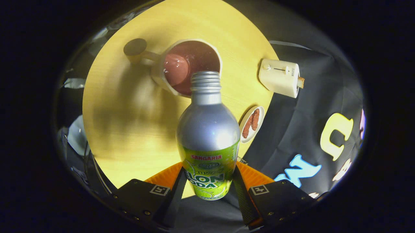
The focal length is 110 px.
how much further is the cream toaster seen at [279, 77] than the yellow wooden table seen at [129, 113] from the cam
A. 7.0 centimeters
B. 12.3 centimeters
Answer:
B
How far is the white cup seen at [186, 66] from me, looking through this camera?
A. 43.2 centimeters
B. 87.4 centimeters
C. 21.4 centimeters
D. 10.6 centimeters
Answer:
C
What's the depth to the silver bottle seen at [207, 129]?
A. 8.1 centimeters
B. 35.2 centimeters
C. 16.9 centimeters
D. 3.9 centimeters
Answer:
A
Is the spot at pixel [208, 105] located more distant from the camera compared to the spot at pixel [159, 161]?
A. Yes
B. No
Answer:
B
